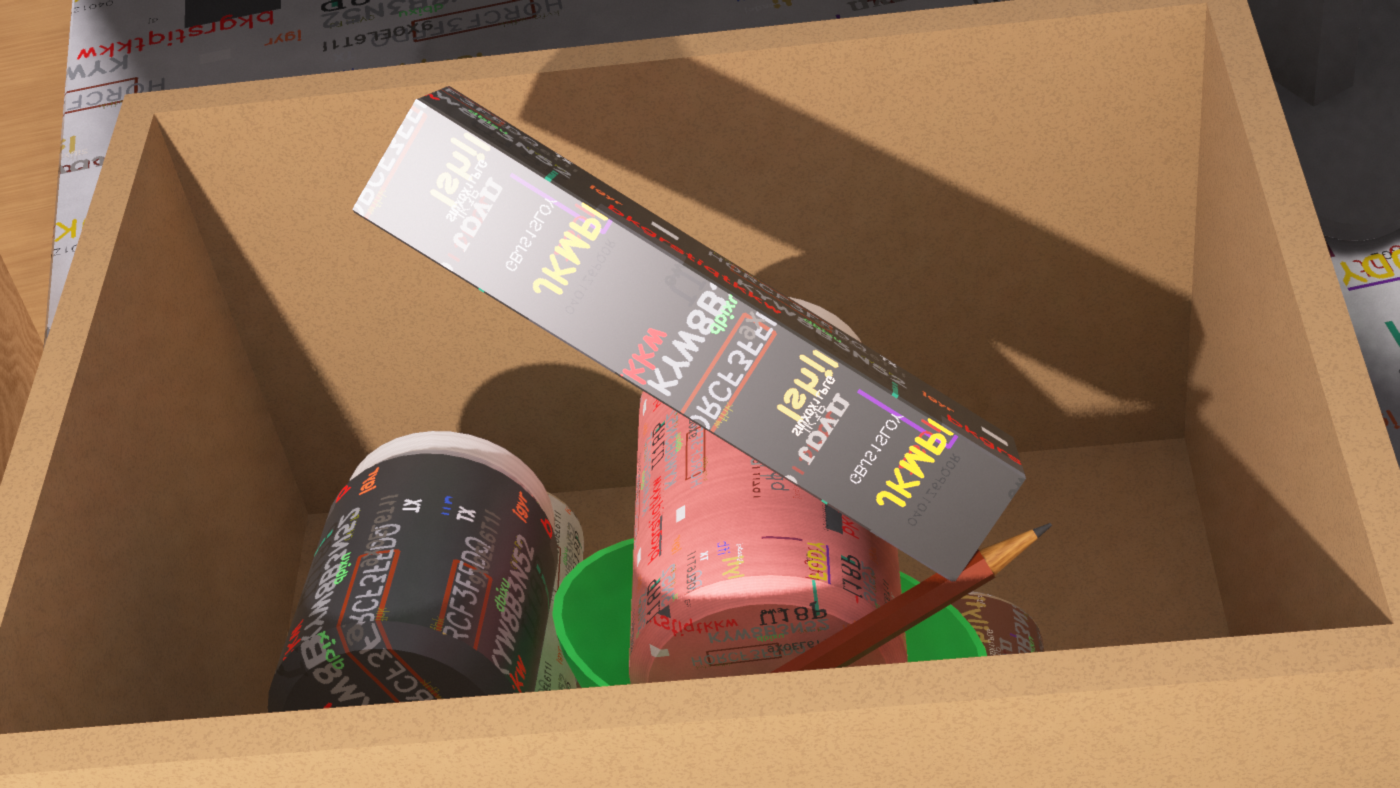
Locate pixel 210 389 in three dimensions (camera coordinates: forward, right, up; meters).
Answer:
(0.792, -0.184, 0.002)

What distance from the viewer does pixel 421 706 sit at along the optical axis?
550 millimetres

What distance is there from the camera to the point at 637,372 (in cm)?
61.0

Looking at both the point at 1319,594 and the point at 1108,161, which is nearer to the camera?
the point at 1319,594

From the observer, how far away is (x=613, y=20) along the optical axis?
3.766 feet

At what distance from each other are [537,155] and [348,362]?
24.9cm

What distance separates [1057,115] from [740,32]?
0.118 metres

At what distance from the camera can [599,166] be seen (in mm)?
774

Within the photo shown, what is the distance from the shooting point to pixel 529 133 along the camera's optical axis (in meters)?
0.763

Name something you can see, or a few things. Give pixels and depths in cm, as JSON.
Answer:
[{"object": "box", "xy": [693, 330], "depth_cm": 60.6}]

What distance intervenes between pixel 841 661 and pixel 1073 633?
0.217 m

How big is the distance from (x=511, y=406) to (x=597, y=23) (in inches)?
13.93

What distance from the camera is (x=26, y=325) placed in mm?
1473

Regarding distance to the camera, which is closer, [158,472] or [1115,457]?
[158,472]

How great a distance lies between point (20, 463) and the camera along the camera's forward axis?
63.5cm

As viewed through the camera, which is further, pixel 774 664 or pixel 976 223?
pixel 976 223

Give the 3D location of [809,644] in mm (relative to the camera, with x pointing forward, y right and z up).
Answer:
(636, 33, -76)

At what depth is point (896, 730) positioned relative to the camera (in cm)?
53.9
